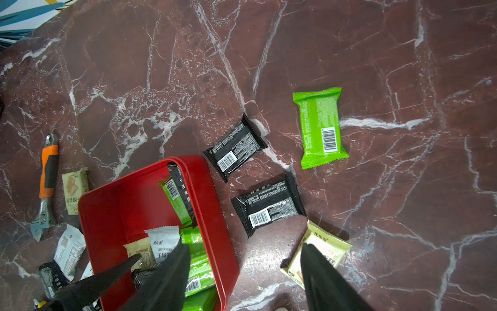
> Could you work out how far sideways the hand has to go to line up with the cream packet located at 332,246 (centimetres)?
10.3 cm right to line up with the cream packet located at 332,246.
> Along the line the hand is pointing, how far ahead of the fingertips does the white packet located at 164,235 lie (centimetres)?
11.2 cm.
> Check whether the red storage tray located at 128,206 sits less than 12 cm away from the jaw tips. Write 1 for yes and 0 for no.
0
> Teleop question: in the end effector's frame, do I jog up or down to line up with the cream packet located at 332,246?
In the tool frame, the vertical direction toward the cream packet located at 332,246 is down.
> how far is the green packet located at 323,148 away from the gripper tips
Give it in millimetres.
My estimate: 156 mm.
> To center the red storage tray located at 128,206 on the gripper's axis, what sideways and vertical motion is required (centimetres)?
The alignment correction needed for the red storage tray located at 128,206 in gripper coordinates is 19.8 cm left and 12.1 cm down.
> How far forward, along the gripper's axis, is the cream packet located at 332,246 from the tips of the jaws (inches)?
Approx. 3.0 in.
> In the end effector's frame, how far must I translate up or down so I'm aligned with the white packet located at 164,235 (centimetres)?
The up/down offset of the white packet located at 164,235 from the tool axis, in the tool frame, is 12.5 cm down.
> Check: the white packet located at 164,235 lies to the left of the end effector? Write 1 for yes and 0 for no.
1
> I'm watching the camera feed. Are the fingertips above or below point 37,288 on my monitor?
In the picture, the fingertips are above point 37,288.
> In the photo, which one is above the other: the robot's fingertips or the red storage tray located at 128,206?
The red storage tray located at 128,206 appears above the robot's fingertips in the photo.
